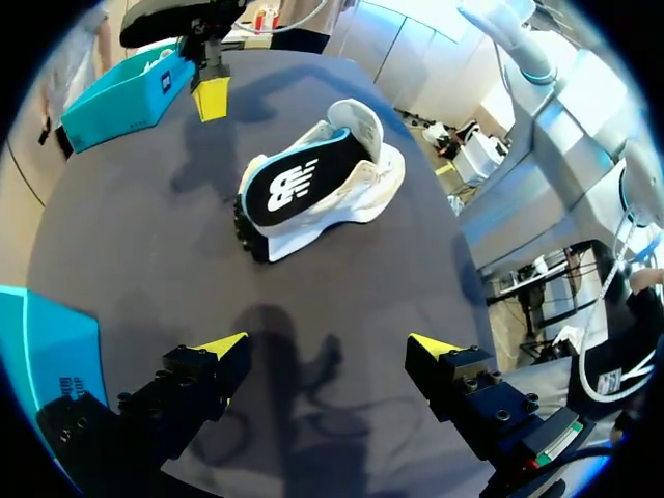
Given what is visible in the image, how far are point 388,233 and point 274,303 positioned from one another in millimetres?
201

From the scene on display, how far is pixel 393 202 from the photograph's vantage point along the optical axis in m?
0.368

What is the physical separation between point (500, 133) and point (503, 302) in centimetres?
206.3

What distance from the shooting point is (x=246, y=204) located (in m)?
0.149

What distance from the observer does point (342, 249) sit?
30.1 cm

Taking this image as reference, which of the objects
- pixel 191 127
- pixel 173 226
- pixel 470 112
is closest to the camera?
pixel 173 226

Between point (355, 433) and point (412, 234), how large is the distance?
0.311 m

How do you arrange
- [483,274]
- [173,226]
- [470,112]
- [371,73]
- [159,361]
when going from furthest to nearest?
[470,112] → [371,73] → [483,274] → [173,226] → [159,361]

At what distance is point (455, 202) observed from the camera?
1069mm

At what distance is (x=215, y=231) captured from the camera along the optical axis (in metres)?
0.260

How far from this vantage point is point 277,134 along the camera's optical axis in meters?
0.368

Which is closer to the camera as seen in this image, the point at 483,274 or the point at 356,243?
the point at 356,243

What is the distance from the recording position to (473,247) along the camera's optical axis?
25.57 inches

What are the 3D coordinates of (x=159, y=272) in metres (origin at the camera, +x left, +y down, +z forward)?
(0.216, 0.024, 0.216)

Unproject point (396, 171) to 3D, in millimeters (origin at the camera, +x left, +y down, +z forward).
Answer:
(-103, -127, 312)

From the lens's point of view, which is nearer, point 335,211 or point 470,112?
point 335,211

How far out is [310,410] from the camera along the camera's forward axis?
20.4 cm

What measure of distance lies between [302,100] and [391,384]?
610 mm

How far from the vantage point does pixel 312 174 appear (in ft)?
0.614

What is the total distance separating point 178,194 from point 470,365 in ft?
1.210

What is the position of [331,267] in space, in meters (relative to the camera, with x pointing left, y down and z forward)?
(-0.002, 0.018, 0.285)

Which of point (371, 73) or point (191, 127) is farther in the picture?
point (371, 73)

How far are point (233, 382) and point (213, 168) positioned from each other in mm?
327
